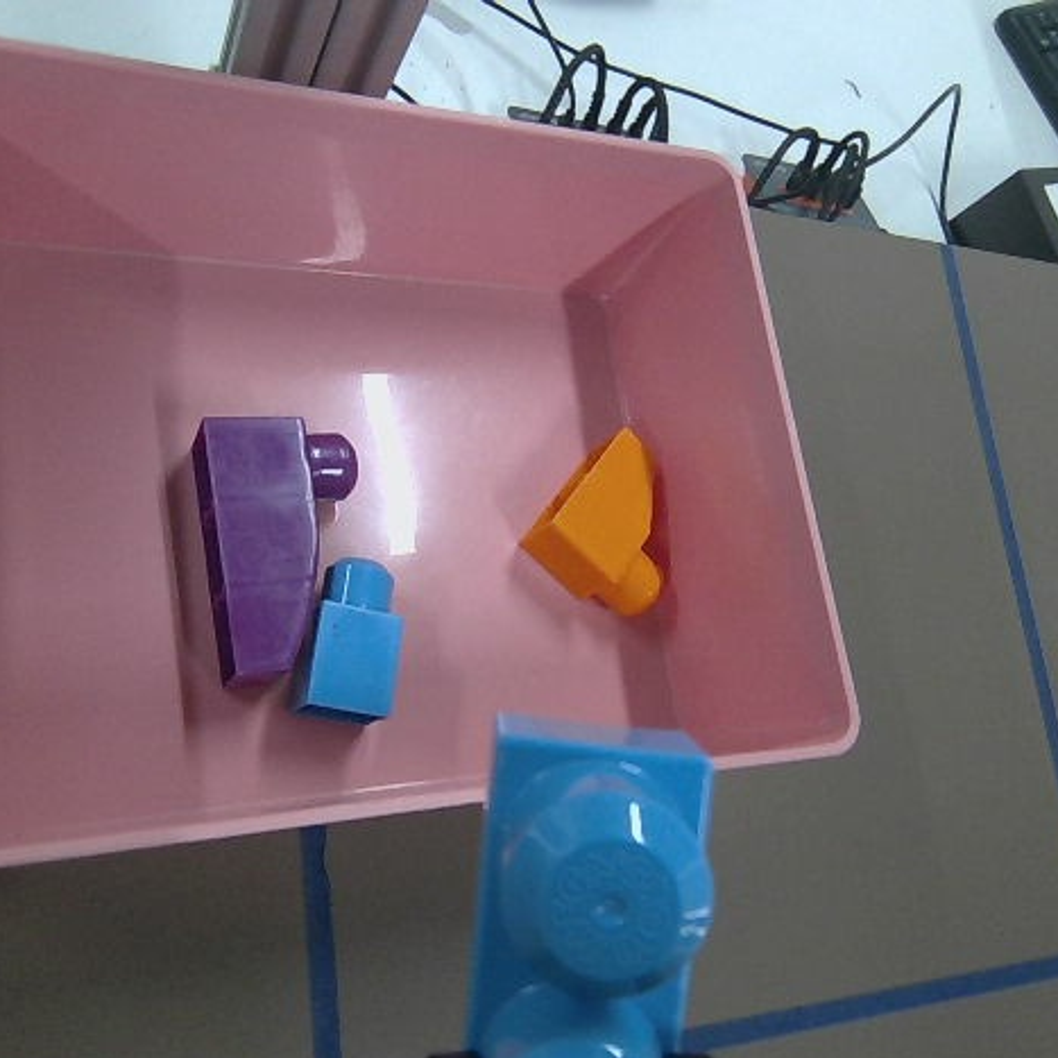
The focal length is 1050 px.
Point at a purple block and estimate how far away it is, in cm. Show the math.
Pixel: (261, 474)
Opposite edges: (275, 417), (275, 676)
Size in the image = 676 - 417 = 259 px
Actual size ≈ 9.6 cm
Depth = focal length · actual size / size in the image = 1050 · 9.6 / 259 = 38.9 cm
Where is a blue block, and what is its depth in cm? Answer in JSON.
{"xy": [594, 907], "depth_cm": 13.9}
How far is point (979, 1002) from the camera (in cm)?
48.7
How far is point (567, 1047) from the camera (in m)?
0.142
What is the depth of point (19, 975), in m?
0.339
